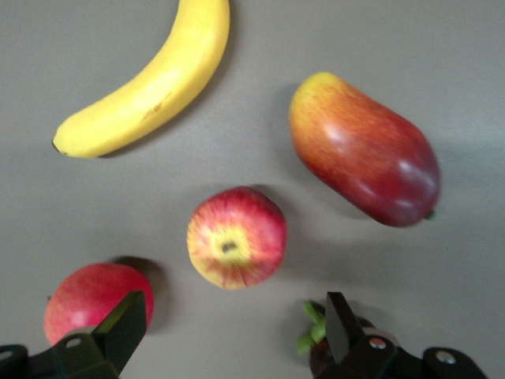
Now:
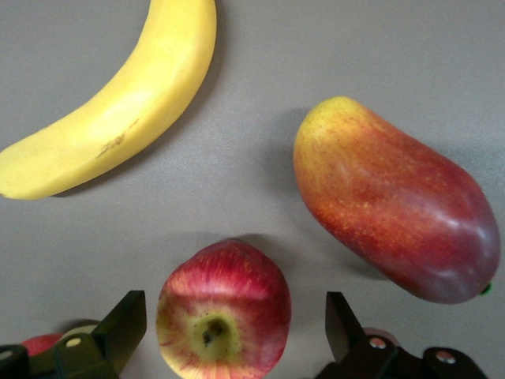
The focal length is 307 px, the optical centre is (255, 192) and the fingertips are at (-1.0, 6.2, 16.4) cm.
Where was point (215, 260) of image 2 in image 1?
[230, 193]
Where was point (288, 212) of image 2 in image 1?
[286, 166]
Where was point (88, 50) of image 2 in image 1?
[128, 40]
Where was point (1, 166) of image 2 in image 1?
[66, 130]
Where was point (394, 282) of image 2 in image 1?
[364, 211]
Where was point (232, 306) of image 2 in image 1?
[243, 224]
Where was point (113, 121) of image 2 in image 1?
[152, 93]
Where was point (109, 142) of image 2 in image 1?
[149, 110]
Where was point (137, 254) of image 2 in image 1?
[167, 202]
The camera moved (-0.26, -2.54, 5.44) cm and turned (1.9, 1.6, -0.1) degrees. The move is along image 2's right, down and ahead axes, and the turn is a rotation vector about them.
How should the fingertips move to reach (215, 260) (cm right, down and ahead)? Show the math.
Same point in image 1: (230, 193)
Lens distortion: small
Corrected for the turn = (230, 193) rotated by (-1.9, -1.6, 0.1) degrees = (221, 203)
Disparity in y = 203 - 260 = -57 px
Pixels from centre = 203 - 192 = 11 px
Depth = (focal length * move down - pixels from centre * move ahead) / disparity = (307 * (-2.54) - 11 * 5.44) / (-57) = (-779.78 - 59.84) / (-57) = -839.62 / (-57) = 14.7 cm
Right of the camera = (x - centre x) * depth / focal length = (215 - 255) * 14.7 / 307 = -1.9 cm
Down from the camera = (y - centre y) * depth / focal length = (260 - 192) * 14.7 / 307 = 3.3 cm
From the fingertips = (right, down, depth) - fingertips = (-1.9, 3.3, 14.7) - (-1.0, 6.2, 16.4) = (-0.9, -2.9, -1.7) cm
If I closed now, would that point be between the fingertips? no
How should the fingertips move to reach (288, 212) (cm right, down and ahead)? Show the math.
Same point in image 1: (286, 166)
Lens distortion: small
Corrected for the turn = (286, 166) rotated by (-1.9, -1.6, 0.1) degrees = (277, 176)
Disparity in y = 176 - 212 = -36 px
Pixels from centre = 176 - 192 = -16 px
Depth = (focal length * move down - pixels from centre * move ahead) / disparity = (307 * (-2.54) - (-16) * 5.44) / (-36) = (-779.78 - (-87.04)) / (-36) = -692.74 / (-36) = 19.2 cm
Right of the camera = (x - centre x) * depth / focal length = (288 - 255) * 19.2 / 307 = 2.1 cm
Down from the camera = (y - centre y) * depth / focal length = (212 - 192) * 19.2 / 307 = 1.3 cm
From the fingertips = (right, down, depth) - fingertips = (2.1, 1.3, 19.2) - (-1.0, 6.2, 16.4) = (3.1, -4.9, 2.8) cm
If I closed now, would that point be between the fingertips? no
